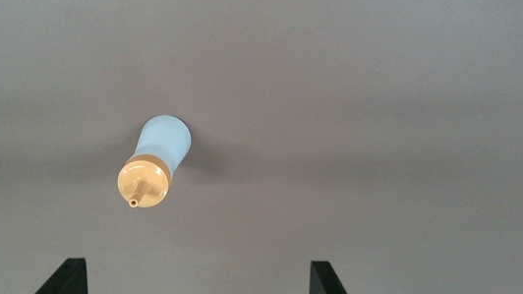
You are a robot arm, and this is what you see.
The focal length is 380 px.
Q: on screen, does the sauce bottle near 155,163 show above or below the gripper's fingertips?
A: above
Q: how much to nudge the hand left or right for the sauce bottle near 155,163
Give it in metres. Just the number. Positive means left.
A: 0.06
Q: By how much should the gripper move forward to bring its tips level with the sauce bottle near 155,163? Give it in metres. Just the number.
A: 0.23
